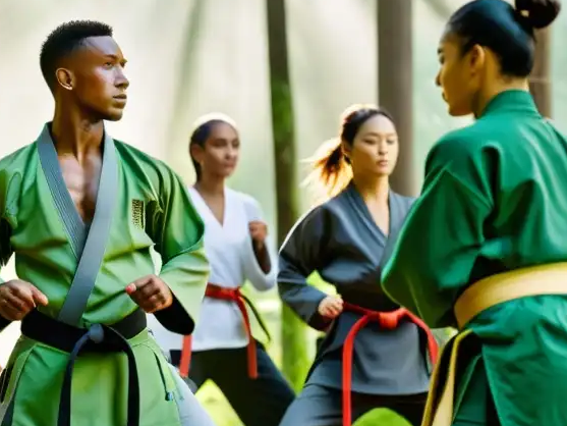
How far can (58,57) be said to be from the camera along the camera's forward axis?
3744 millimetres

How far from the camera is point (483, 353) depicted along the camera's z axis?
3015 millimetres

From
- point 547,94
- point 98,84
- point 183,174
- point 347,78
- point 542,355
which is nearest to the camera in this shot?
point 542,355

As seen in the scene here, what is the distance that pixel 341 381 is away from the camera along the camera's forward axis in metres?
5.36

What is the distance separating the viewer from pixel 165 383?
3650mm

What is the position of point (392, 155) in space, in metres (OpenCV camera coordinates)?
(0.49, -0.26, 5.56)

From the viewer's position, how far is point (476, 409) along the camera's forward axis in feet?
9.75

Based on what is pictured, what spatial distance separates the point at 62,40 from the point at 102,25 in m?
0.13

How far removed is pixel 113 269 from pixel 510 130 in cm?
124

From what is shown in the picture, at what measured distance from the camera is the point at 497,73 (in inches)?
126

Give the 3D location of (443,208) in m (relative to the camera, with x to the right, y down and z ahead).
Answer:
(0.39, -0.01, 3.00)

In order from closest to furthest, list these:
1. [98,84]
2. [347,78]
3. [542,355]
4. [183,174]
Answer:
[542,355] < [98,84] < [183,174] < [347,78]

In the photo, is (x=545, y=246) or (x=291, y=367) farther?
(x=291, y=367)

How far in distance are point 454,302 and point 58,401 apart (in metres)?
1.17

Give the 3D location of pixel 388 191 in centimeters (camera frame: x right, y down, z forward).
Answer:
(48, -10, 567)

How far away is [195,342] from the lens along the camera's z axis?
604cm

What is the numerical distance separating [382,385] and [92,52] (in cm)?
226

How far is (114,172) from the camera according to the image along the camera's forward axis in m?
3.68

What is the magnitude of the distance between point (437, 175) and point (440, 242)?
16 centimetres

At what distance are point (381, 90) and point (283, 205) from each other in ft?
3.37

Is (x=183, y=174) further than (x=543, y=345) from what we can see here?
Yes

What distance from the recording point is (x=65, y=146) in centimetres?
376

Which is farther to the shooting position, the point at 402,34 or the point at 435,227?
the point at 402,34
